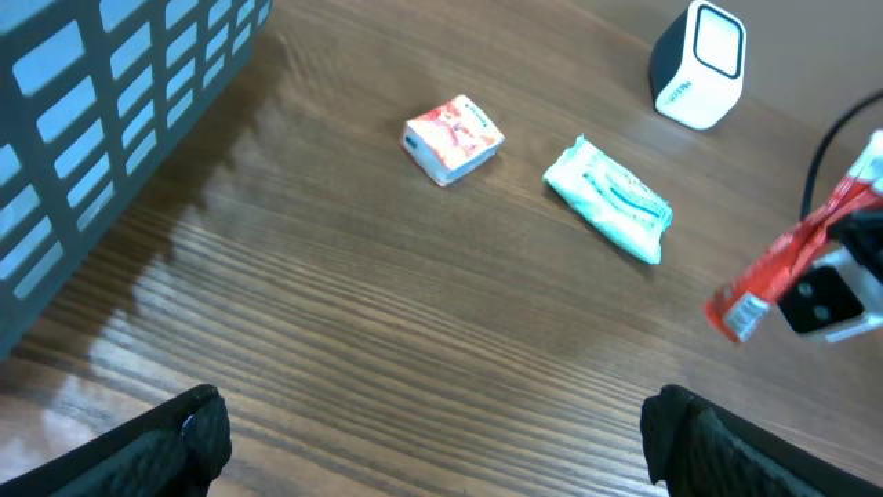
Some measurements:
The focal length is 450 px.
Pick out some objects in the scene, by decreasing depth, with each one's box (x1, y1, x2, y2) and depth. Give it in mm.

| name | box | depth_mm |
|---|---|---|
| white and black cube | [650, 0, 746, 130] | 501 |
| light blue packet | [544, 135, 673, 265] | 386 |
| gray plastic basket | [0, 0, 272, 358] | 165 |

